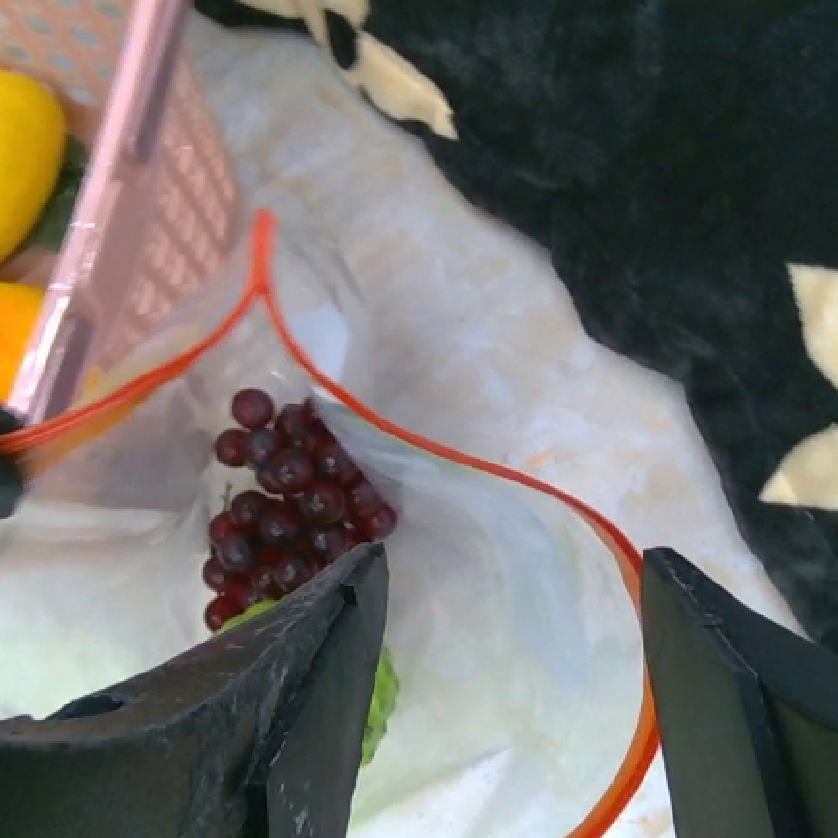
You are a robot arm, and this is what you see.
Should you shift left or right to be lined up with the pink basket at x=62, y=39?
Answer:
left
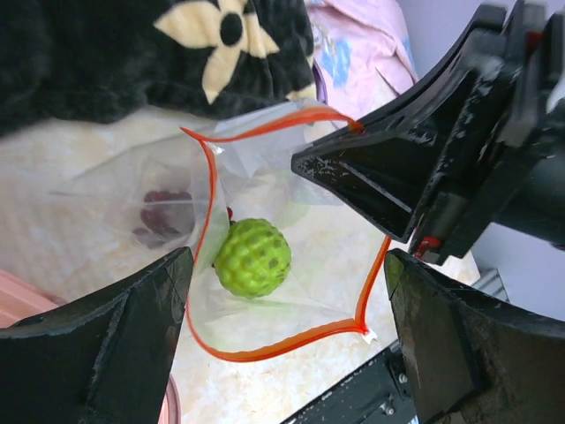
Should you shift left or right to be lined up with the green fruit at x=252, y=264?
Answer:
left
